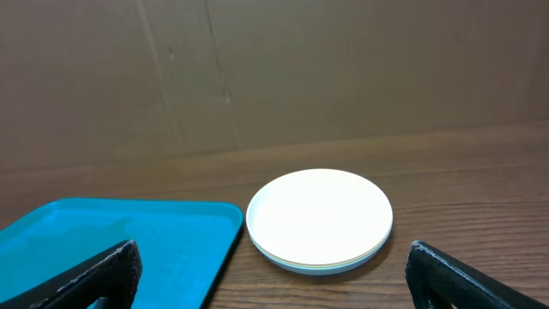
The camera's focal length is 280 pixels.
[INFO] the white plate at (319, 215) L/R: right
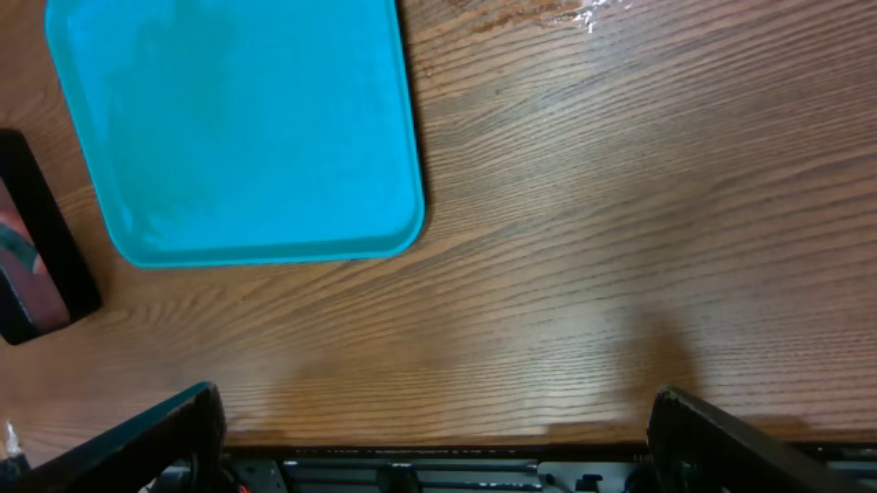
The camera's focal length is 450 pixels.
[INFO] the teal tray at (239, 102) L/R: left
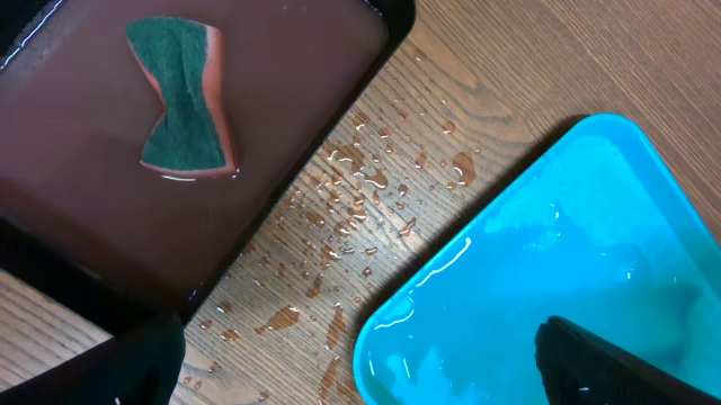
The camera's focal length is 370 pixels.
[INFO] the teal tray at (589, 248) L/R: right
